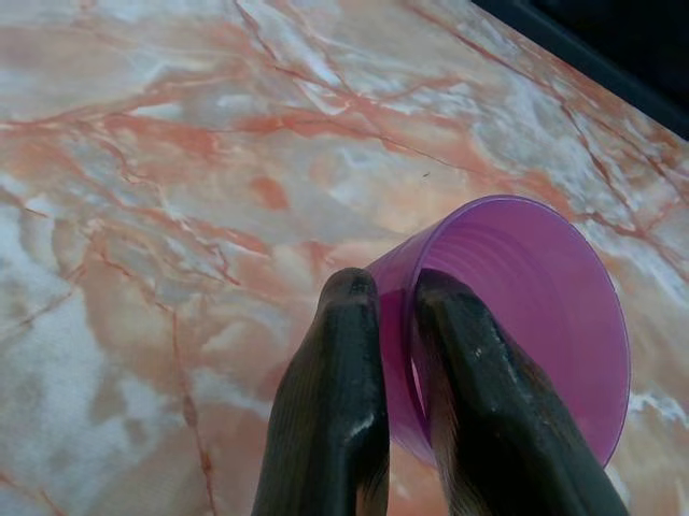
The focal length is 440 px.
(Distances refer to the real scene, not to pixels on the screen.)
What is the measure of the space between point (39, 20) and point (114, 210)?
14.7cm

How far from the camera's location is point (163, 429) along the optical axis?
16.6cm

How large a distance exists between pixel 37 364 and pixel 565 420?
0.581 feet

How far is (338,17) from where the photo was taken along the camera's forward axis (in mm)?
422

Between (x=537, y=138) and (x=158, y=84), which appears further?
(x=537, y=138)

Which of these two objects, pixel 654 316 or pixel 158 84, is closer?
pixel 158 84

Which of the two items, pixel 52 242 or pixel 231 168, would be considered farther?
pixel 231 168

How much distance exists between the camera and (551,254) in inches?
5.45

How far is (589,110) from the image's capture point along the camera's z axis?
578 millimetres

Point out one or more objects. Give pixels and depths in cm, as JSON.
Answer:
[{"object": "purple cup", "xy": [528, 313], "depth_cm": 14.9}]

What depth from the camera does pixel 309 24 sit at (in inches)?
15.40

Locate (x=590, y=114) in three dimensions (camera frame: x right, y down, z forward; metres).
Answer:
(0.323, -0.188, 0.572)

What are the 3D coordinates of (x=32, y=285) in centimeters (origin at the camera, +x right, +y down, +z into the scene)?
(-12.6, 1.1, 17.7)

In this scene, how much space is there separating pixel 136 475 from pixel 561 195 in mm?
397

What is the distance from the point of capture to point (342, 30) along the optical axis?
1.347ft

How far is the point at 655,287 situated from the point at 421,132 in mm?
247

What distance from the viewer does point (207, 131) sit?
0.867ft

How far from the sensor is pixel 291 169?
0.275m
